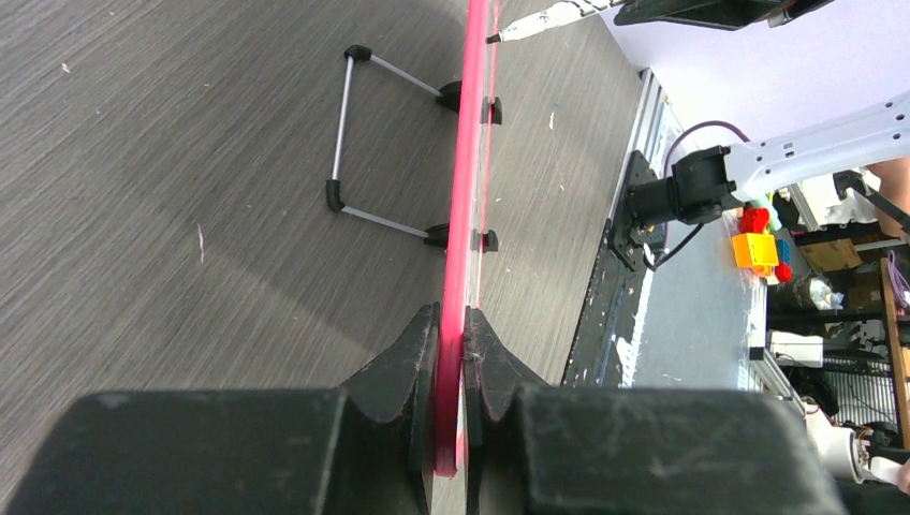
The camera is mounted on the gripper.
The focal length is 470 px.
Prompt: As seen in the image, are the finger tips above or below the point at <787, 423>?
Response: Above.

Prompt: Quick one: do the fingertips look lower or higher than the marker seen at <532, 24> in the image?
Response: Lower.

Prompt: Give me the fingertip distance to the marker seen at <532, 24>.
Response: Roughly 14.7 cm.

